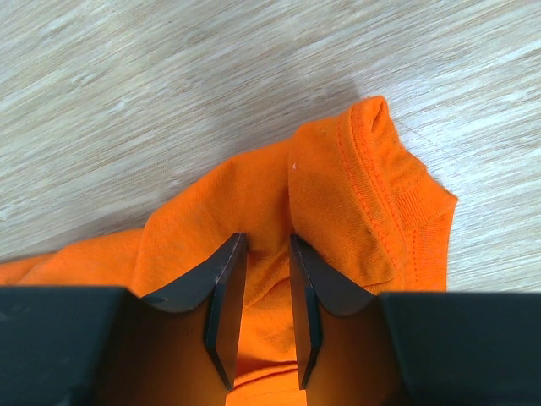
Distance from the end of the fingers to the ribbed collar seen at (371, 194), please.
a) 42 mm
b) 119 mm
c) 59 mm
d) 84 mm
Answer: c
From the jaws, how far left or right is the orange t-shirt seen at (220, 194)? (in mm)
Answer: left: 19 mm
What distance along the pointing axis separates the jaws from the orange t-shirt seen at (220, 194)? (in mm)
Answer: 9 mm
